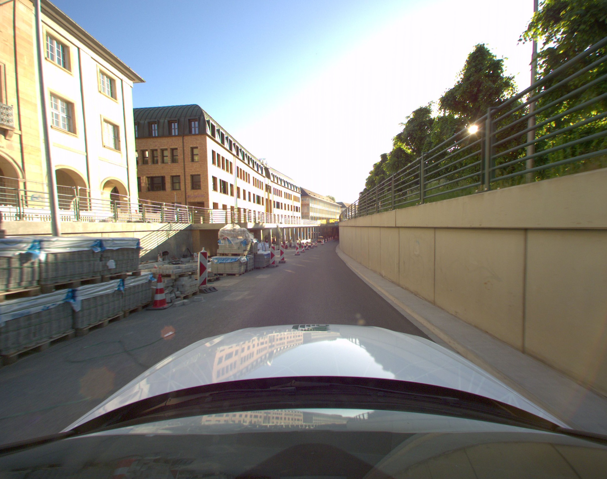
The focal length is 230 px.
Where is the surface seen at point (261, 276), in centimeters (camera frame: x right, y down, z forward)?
(-194, 158, 959)

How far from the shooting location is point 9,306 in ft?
9.53

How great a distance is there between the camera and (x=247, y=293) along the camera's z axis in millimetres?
6574

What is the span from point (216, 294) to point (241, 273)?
3429 millimetres

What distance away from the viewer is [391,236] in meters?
7.35

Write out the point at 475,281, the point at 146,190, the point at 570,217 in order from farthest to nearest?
the point at 146,190 → the point at 475,281 → the point at 570,217

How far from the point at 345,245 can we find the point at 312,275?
1351 cm

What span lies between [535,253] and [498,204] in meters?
0.72

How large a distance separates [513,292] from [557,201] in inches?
48.2

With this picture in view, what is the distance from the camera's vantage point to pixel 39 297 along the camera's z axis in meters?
3.21

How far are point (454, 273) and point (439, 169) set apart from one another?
6.72 ft

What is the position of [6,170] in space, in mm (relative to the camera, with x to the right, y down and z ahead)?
(-18528, -4112, 13969)

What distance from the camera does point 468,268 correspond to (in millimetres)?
3643

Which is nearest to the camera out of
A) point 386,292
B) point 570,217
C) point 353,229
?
point 570,217

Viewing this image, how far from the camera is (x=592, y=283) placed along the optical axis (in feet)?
6.68

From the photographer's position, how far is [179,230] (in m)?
18.3

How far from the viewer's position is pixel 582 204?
2018mm

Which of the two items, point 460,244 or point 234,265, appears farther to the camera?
point 234,265

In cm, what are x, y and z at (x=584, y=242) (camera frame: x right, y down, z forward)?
(255, 4, 209)

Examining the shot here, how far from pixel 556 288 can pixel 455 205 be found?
6.04ft

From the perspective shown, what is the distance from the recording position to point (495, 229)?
3.10 meters

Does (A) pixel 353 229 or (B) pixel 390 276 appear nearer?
(B) pixel 390 276

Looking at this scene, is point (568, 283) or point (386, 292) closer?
point (568, 283)
